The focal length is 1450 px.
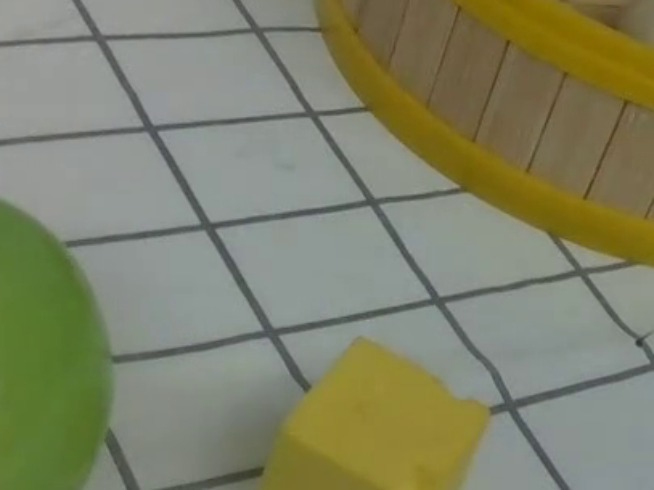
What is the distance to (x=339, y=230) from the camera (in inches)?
15.70

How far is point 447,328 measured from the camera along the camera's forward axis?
0.380m

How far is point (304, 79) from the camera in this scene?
444mm

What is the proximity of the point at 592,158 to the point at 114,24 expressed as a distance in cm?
14.4

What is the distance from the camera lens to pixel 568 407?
0.369 meters

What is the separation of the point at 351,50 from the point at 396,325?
0.106 m

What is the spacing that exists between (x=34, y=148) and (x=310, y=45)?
0.328 feet

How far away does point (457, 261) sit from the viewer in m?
0.401

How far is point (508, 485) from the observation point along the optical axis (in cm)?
34.5

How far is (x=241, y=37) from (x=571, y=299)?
131 mm

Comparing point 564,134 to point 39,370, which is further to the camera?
point 564,134

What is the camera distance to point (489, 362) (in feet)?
1.226

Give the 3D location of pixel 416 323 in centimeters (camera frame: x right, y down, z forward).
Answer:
(2.3, 2.0, 37.9)

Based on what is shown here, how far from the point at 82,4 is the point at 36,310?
19.4 cm

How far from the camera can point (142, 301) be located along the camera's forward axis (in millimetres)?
364

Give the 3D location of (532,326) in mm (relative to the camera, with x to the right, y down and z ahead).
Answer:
(54, 22, 388)

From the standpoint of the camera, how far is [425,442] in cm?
30.4

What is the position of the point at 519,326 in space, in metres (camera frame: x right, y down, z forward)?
(0.051, 0.022, 0.386)
